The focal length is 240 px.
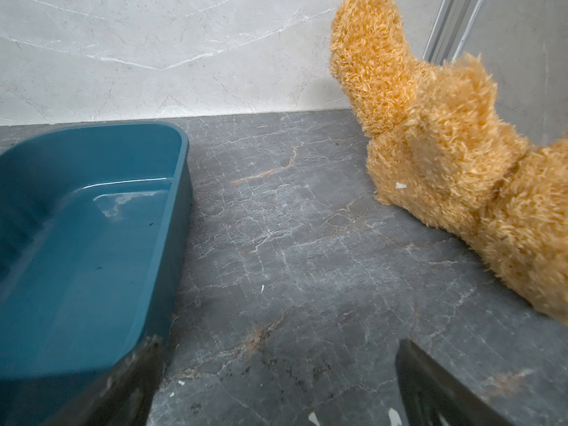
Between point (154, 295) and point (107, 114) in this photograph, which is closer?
point (154, 295)

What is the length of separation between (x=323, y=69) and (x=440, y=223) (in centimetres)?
31.3

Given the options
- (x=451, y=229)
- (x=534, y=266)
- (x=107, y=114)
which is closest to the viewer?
(x=534, y=266)

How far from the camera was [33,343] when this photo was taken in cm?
16.4

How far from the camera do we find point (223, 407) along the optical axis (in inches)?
5.72

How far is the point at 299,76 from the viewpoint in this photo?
16.01 inches

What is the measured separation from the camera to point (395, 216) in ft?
0.807

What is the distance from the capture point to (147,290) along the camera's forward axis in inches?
4.87

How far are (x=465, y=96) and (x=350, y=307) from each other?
148 millimetres

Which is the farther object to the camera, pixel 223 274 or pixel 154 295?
pixel 223 274

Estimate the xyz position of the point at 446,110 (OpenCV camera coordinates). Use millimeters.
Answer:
(93, -55, 138)

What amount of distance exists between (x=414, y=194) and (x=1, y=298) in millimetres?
343

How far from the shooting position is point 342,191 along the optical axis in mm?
270

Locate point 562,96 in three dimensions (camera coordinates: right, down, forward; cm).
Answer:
(30.5, -11.9, 26.7)

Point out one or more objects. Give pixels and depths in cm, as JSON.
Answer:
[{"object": "tan plush bear", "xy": [468, 165], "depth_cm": 14.8}]

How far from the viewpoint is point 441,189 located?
0.178 metres

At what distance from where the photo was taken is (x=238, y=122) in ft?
1.232

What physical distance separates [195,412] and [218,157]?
0.252 meters
